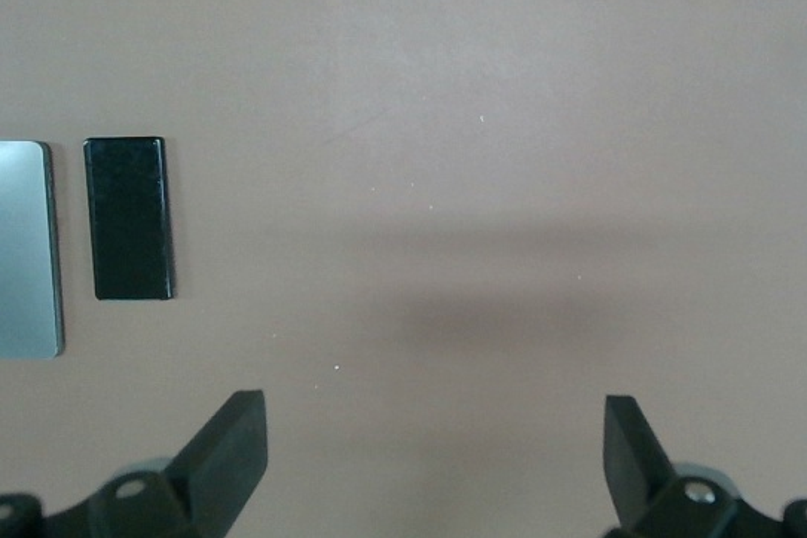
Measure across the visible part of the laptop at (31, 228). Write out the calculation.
Actual size ≈ 21.1 cm
Opposite edges: (31, 141), (31, 357)
Size in the image = 357 - 141 = 216 px
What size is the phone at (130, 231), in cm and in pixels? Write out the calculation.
Actual size ≈ 15.7 cm
Opposite edges: (123, 137), (136, 299)
Size in the image = √((136 - 123)² + (299 - 137)²) = 163 px
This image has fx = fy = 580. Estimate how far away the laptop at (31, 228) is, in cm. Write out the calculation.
Distance from the camera = focal length × actual size / size in the image = 580 × 21.1 / 216 = 56.7 cm
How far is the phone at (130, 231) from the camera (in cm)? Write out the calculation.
Distance from the camera = focal length × actual size / size in the image = 580 × 15.7 / 163 = 55.9 cm
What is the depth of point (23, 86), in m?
0.54
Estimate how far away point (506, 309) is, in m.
0.57
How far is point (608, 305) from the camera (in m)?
0.57
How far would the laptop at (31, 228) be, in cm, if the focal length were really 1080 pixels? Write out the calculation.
Distance from the camera = focal length × actual size / size in the image = 1080 × 21.1 / 216 = 105.5 cm
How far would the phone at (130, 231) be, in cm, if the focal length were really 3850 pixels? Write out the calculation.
Distance from the camera = focal length × actual size / size in the image = 3850 × 15.7 / 163 = 370.8 cm
